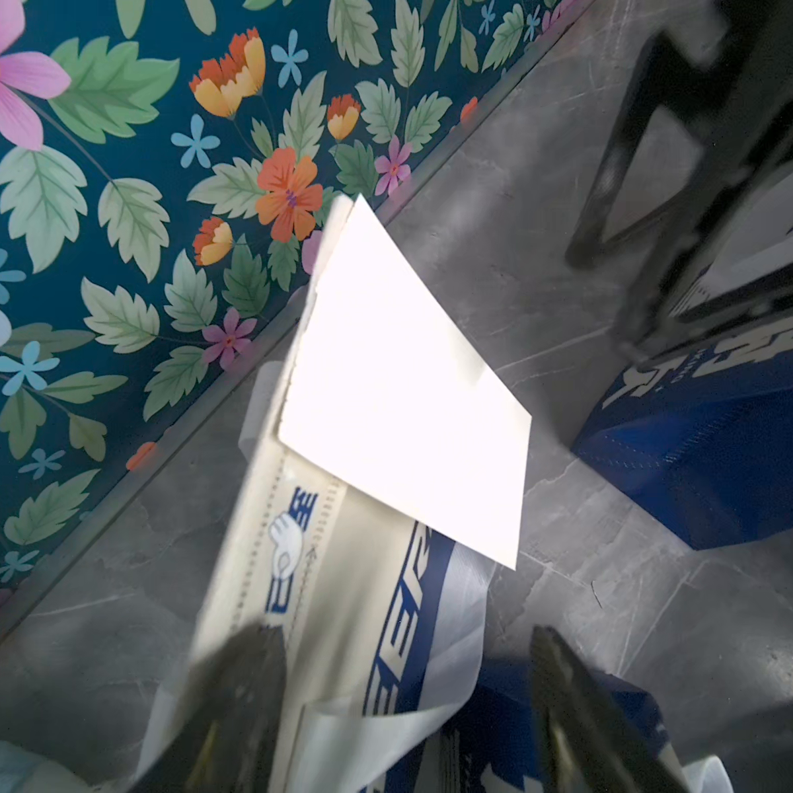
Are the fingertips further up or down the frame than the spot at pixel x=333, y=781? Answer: Up.
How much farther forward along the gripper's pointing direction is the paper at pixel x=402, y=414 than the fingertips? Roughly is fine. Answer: 7 centimetres.
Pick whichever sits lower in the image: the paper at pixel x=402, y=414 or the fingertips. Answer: The fingertips.
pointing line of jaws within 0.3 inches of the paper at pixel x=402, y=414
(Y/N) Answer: N.
